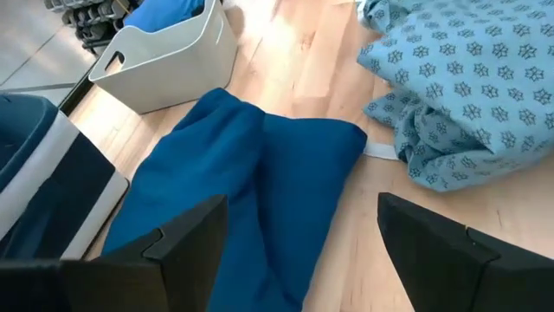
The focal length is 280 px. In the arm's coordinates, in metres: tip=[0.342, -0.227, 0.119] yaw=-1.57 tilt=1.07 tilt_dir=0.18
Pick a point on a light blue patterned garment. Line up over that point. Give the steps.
Light blue patterned garment: pixel (467, 95)
Spot straight below the gripper: (349, 290)
Gap right in the picture ≈ 0.096 m
Gap up in the picture ≈ 0.080 m
Picture right, in the arm's axes = (cos(yaw), sin(yaw)) = (cos(-1.57), sin(-1.57)) = (0.001, -1.000)
Picture up, in the arm's axes = (-sin(yaw), cos(yaw)) = (1.000, 0.001)
Move = gap right · picture right + gap up · picture up = 0.096 · (0.001, -1.000) + 0.080 · (1.000, 0.001) = (0.080, -0.096) m
Goal = tip + move = (0.342, -0.227) + (0.080, -0.096) = (0.422, -0.323) m
Length of the move = √(0.080² + (-0.096)²) = 0.125 m
Lined up before moving (within 0.02 m)? 0.125 ≥ 0.02, so no
